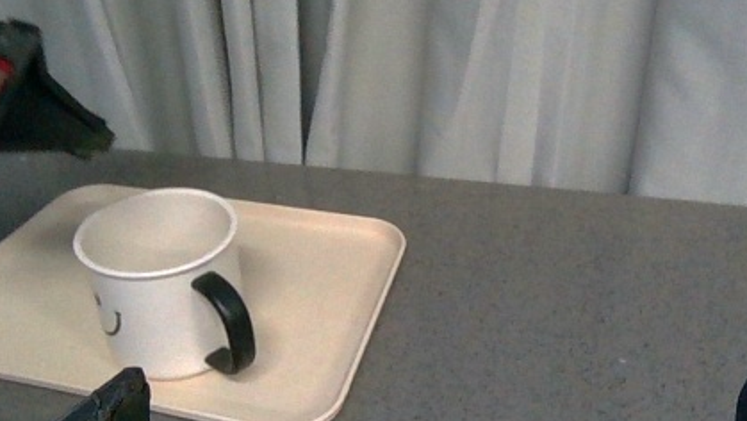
what is distance of the mug @ (x=157, y=252) to the camera
In mm, please.
480mm
Would you mind estimating how wide the mug @ (x=157, y=252) is in mm?
84mm
From end to end, how long is the mug @ (x=157, y=252) in mm?
123mm
